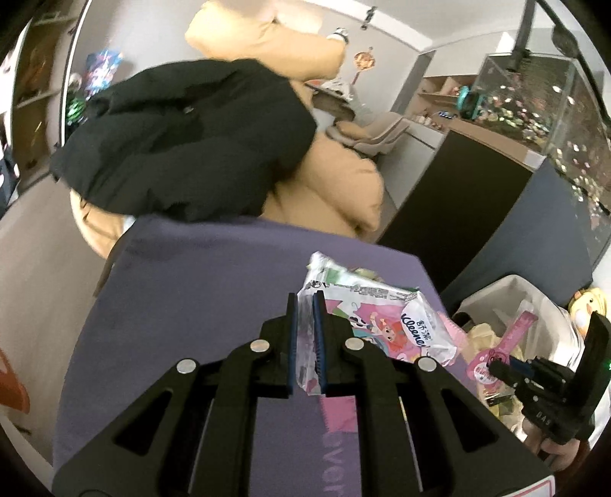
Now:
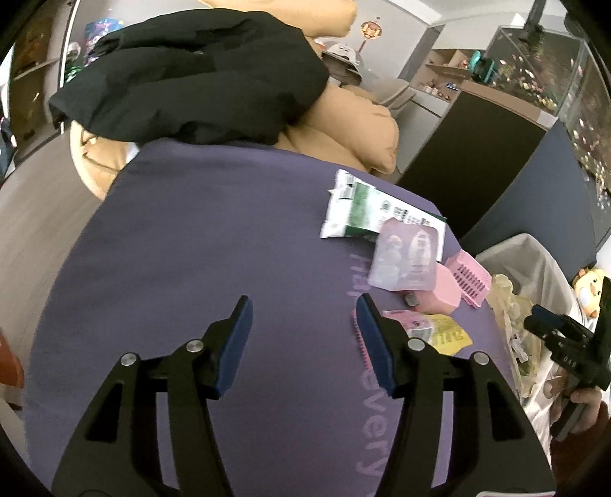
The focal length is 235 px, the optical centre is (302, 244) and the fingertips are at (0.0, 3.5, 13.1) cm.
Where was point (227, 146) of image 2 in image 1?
[215, 222]
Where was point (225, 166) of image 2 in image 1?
[211, 245]
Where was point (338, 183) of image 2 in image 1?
[312, 266]
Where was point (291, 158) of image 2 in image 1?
[274, 231]
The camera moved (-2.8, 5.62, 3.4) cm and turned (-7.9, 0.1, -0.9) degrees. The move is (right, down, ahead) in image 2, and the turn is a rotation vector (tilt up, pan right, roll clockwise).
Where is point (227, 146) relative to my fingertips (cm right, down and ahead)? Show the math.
Match in image 1: (215, 222)
Lens distortion: too large to triangulate
Depth ≈ 29.8 cm
Right of the camera ≈ -10.6 cm
Down from the camera ≈ -13.8 cm
From the fingertips = (right, down, depth) − fingertips = (-10.6, -13.8, 29.8) − (0.0, 3.5, 13.1) = (-10.6, -17.3, 16.7) cm
Between the fingers? no
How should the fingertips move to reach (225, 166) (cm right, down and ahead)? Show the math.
Match in image 1: (211, 245)
Lens distortion: too large to triangulate
Depth ≈ 27.3 cm
Right of the camera ≈ -9.7 cm
Down from the camera ≈ -9.9 cm
From the fingertips = (right, down, depth) − fingertips = (-9.7, -9.9, 27.3) − (0.0, 3.5, 13.1) = (-9.7, -13.4, 14.2) cm
Between the fingers? no
